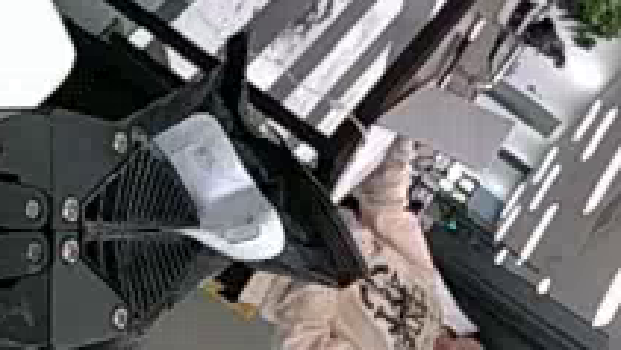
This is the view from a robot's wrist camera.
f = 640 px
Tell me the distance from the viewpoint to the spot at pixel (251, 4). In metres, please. 2.8
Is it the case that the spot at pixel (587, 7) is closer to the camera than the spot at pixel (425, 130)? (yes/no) no
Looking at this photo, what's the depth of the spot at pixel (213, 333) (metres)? 2.4
